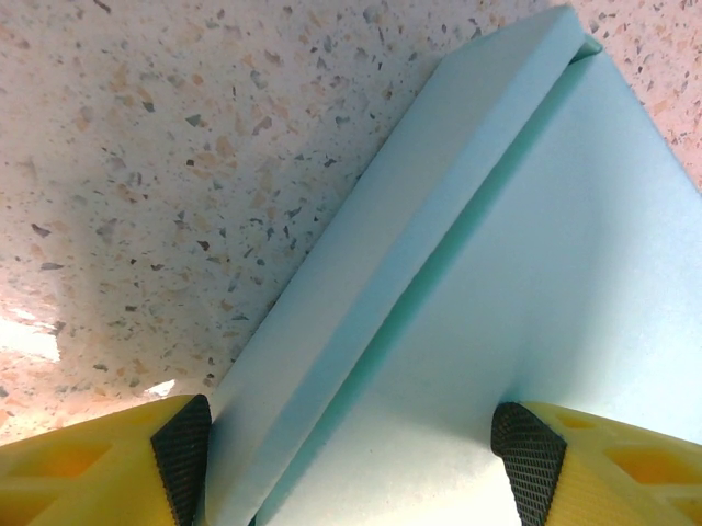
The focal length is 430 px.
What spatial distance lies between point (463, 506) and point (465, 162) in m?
0.080

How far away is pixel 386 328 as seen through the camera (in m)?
0.077

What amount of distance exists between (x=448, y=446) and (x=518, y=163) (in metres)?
0.061

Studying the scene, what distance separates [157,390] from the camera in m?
0.103

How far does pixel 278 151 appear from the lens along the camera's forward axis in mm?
95

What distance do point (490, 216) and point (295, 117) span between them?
4.7 cm

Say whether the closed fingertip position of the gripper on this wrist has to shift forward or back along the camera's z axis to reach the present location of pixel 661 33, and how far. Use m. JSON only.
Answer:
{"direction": "forward", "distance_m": 0.028}

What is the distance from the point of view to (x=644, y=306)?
0.328ft

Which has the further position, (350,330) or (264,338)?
(264,338)

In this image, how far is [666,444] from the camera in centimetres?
6.8

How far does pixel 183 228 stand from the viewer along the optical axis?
0.306 ft

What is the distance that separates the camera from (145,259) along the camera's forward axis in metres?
0.092

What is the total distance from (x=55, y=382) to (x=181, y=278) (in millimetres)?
36

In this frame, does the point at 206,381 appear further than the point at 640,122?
Yes

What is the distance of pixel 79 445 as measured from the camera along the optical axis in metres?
0.069

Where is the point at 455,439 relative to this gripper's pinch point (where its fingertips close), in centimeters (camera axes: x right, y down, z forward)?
(2.2, 0.5, 0.0)

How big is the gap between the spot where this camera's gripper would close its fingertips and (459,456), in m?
0.025

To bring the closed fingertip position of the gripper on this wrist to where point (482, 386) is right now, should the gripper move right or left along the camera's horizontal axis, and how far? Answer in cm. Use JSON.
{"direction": "right", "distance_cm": 2.7}

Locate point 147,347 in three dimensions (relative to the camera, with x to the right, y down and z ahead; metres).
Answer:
(-0.047, 0.020, 0.099)

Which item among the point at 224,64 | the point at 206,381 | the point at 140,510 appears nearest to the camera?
the point at 140,510

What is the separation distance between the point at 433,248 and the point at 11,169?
0.079 metres

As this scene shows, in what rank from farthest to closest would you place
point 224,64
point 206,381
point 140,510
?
point 206,381, point 224,64, point 140,510

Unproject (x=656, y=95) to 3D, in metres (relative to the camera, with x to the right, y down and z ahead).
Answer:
(0.092, -0.050, 0.128)

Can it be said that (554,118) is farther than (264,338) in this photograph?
No

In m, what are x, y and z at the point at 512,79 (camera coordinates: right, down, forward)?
(0.027, -0.030, 0.070)

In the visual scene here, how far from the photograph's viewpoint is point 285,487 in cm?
8.0

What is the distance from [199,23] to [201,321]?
0.064 meters
